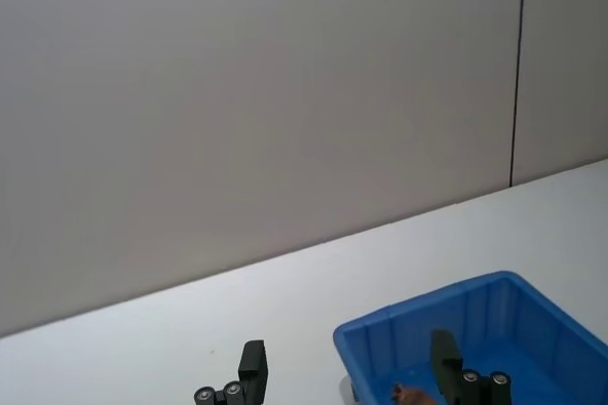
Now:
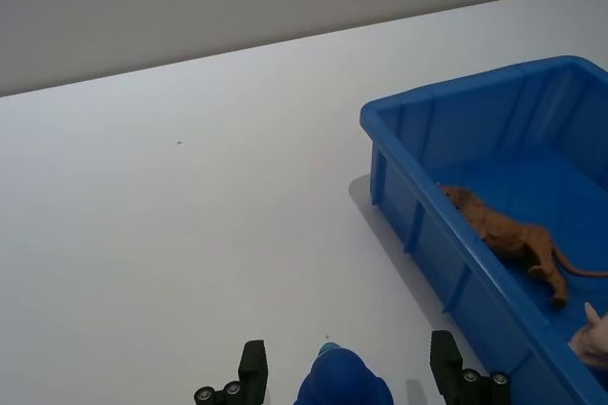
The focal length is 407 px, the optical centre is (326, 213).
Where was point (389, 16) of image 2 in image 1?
[388, 219]
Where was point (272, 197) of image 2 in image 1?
[278, 395]
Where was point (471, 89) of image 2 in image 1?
[421, 308]
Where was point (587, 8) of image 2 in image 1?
[558, 197]
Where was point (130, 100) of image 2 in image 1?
[183, 309]
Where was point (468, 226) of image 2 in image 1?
out of view
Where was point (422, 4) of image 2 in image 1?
[415, 207]
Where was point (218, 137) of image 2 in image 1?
[243, 340]
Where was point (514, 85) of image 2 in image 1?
[458, 299]
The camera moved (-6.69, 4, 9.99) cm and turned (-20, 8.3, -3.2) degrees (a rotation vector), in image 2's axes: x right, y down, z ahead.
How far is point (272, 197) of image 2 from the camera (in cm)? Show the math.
Same point in image 1: (278, 395)
Lens distortion: small
With the camera's turn undone = (278, 395) rotated by (20, -8.3, 3.2) degrees = (217, 240)
Disparity in x = 217 - 272 = -55 px
Pixels from centre = 217 - 326 = -109 px
Depth = (focal length * move right - pixels from centre * move ahead) / disparity = (407 * (-6.69) - (-109) * 9.99) / (-55) = (-2722.83 - (-1088.91)) / (-55) = -1633.92 / (-55) = 29.7 cm
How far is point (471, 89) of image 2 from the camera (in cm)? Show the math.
Same point in image 1: (421, 308)
Lens distortion: small
With the camera's turn undone = (421, 308) rotated by (20, -8.3, 3.2) degrees = (357, 167)
Disparity in x = 357 - 471 = -114 px
Pixels from centre = 357 - 326 = 31 px
Depth = (focal length * move right - pixels from centre * move ahead) / disparity = (407 * (-6.69) - 31 * 9.99) / (-114) = (-2722.83 - 309.69) / (-114) = -3032.52 / (-114) = 26.6 cm
